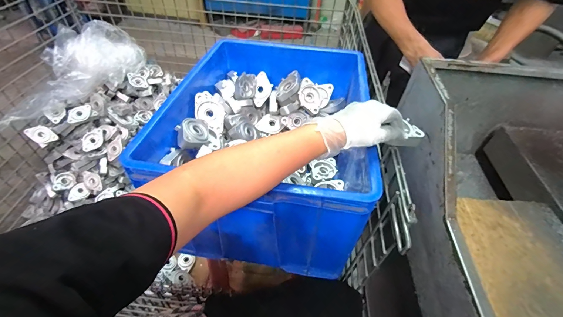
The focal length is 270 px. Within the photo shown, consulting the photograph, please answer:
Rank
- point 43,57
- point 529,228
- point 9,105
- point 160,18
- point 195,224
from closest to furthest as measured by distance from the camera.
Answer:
point 195,224 → point 529,228 → point 9,105 → point 43,57 → point 160,18

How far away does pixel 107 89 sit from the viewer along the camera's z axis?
3.890 ft

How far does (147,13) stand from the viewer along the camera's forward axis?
1.213 meters

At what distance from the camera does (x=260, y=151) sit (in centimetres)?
37.0

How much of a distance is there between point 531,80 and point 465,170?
0.235 metres

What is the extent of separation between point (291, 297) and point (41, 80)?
1.212m

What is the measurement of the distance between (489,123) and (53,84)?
1.413 meters

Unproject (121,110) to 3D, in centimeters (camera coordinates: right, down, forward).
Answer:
(-68.7, -20.6, 117.6)

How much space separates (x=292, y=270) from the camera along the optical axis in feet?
1.953

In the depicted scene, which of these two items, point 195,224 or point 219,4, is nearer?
point 195,224

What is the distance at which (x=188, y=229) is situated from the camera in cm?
30.9

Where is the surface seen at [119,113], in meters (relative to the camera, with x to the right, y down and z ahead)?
(-0.685, -0.191, 1.157)

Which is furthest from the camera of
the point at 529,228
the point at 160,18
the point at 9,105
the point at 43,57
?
the point at 160,18

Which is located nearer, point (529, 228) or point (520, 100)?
point (529, 228)

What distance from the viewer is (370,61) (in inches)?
27.36

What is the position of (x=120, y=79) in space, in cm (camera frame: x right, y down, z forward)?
(-69.9, -34.3, 118.5)

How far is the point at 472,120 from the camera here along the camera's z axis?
0.664 m

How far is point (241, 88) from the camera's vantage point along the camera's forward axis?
0.775m

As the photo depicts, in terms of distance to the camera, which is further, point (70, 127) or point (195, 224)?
point (70, 127)

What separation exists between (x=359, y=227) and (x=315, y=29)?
38.45 inches

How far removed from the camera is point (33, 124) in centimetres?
100.1

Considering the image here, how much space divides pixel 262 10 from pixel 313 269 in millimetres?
1049

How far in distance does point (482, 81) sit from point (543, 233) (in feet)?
1.056
